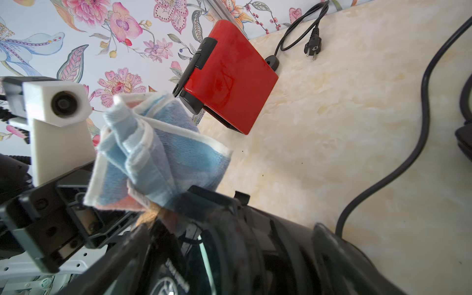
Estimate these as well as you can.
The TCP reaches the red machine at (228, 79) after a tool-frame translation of 0.008 m left, 0.036 m up and 0.351 m forward.
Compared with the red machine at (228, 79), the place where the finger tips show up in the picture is lower.
